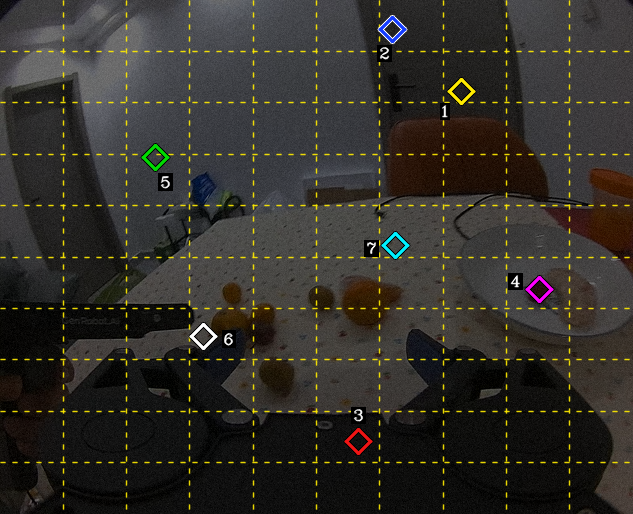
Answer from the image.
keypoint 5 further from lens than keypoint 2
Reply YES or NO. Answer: YES
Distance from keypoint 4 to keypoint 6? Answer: 35.0 cm
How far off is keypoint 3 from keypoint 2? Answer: 183.9 cm
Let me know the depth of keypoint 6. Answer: 29.4 cm
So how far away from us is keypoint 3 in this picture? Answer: 5.0 cm
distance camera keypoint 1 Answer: 134.3 cm
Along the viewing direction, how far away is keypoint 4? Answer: 23.3 cm
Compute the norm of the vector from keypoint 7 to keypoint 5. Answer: 230.2 cm
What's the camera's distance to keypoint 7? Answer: 40.3 cm
